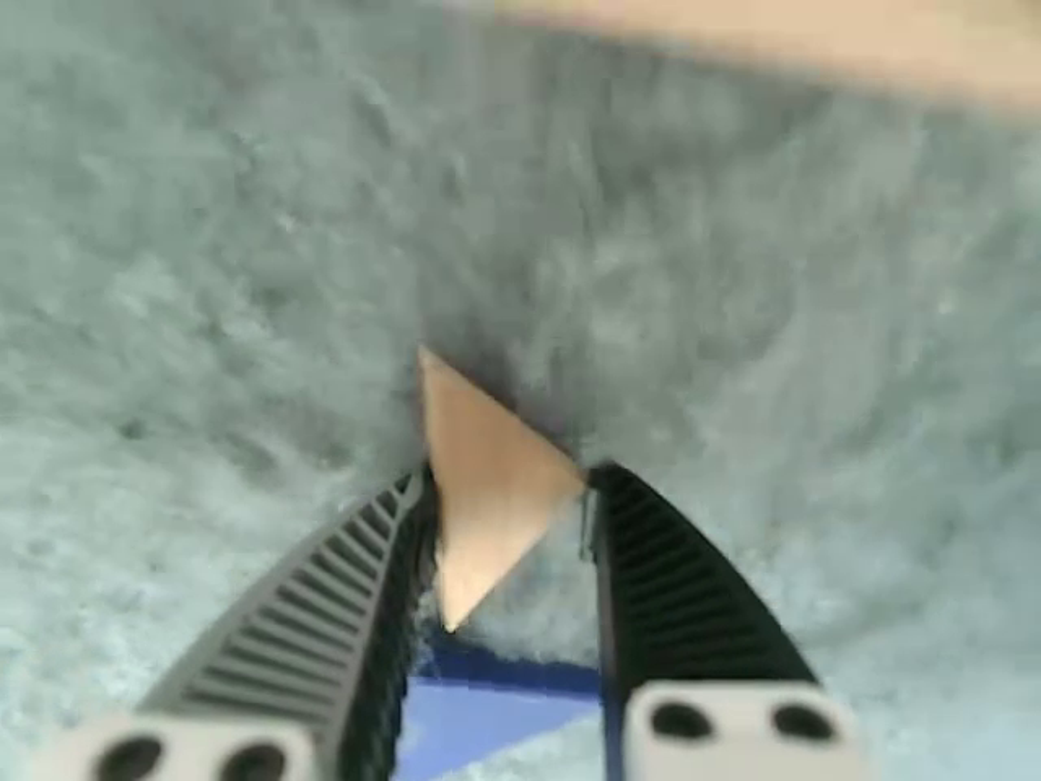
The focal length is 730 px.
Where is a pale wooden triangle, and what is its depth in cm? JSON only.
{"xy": [474, 431], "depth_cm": 11.3}
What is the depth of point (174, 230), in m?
0.104
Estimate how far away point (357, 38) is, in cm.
9.3
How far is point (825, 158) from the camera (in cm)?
10.2
